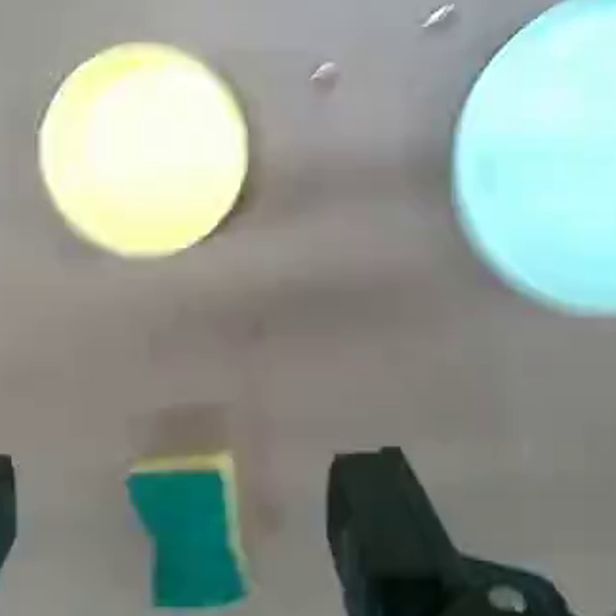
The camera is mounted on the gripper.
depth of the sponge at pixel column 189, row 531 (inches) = 19.4
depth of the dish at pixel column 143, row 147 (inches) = 18.1
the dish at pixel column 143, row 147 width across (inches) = 4.8
